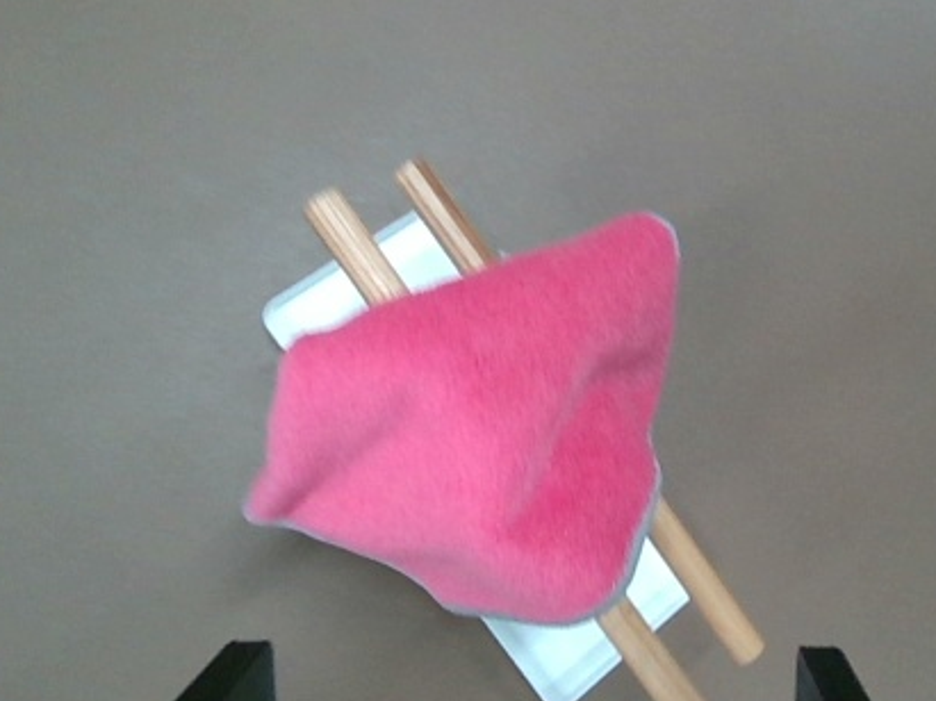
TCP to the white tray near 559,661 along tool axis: 0.26m
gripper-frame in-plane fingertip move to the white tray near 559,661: 0.01m to the left, 0.12m down
